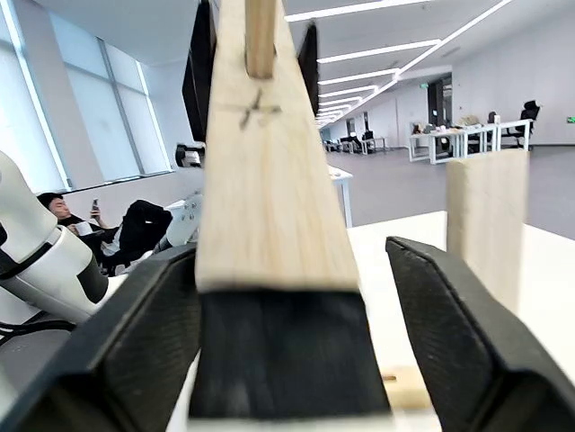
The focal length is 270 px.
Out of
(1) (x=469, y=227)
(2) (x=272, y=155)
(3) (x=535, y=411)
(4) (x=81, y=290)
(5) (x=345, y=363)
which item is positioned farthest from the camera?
(4) (x=81, y=290)

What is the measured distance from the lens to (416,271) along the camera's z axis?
7.9cm

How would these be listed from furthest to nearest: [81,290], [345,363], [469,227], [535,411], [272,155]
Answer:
[81,290] → [469,227] → [272,155] → [345,363] → [535,411]

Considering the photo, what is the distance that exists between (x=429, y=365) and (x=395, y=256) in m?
0.04

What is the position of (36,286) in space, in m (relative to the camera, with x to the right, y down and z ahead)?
(-0.282, 0.061, 0.290)

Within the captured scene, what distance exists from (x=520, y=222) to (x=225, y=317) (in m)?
0.17

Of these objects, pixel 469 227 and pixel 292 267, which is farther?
pixel 469 227

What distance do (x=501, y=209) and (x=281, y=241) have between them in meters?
0.14

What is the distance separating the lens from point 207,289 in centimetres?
7.1

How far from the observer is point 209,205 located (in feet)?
0.27

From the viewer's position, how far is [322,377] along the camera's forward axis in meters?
0.07

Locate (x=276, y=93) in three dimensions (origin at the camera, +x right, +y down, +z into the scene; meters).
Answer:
(-0.009, -0.055, 0.110)

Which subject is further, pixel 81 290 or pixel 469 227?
pixel 81 290

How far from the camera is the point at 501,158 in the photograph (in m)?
0.15

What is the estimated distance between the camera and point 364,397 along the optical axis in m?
0.07

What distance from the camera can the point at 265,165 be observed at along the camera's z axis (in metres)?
0.09

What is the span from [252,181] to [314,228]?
0.089 feet

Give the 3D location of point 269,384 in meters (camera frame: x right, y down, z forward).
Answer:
(-0.007, 0.037, 0.066)

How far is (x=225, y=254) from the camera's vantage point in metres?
0.07

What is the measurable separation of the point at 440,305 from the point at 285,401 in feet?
0.14

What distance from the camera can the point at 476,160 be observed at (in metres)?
0.15

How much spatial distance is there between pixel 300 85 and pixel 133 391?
0.11 meters

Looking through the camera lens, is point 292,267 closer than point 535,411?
No
